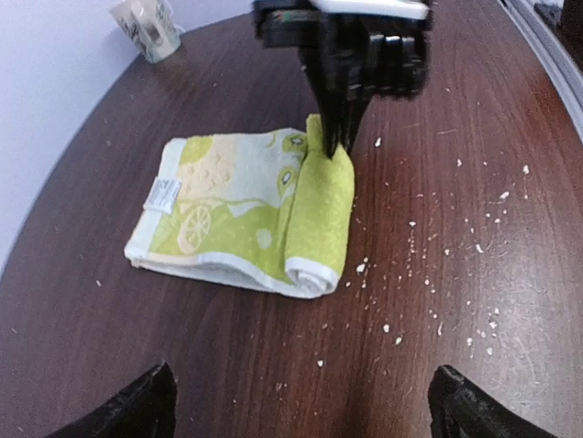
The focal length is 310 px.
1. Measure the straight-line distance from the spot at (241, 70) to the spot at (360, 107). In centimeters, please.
24.4
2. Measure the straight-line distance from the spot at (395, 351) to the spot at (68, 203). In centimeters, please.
40.8
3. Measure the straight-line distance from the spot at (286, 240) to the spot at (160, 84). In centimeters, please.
39.3
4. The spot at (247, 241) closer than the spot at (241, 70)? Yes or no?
Yes.
